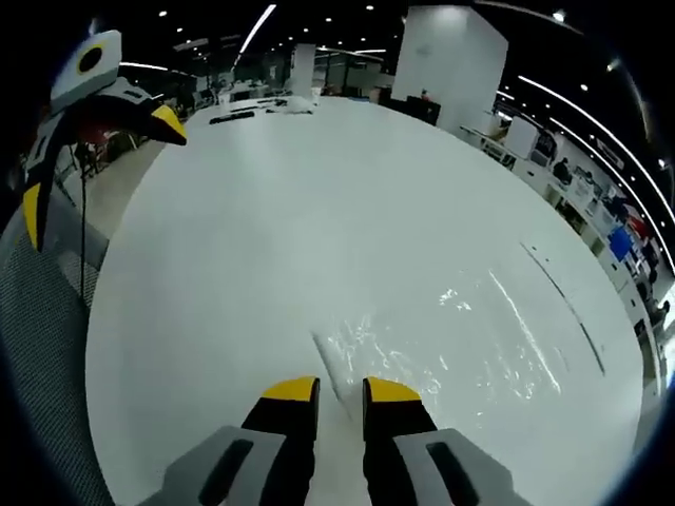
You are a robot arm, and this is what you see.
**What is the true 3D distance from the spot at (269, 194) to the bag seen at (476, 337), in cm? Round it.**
27 cm

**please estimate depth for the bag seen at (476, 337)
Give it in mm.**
160 mm

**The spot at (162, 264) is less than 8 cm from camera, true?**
No

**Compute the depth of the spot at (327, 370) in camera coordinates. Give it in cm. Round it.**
13 cm

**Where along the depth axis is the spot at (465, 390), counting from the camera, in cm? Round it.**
13 cm

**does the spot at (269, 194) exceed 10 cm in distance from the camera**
Yes

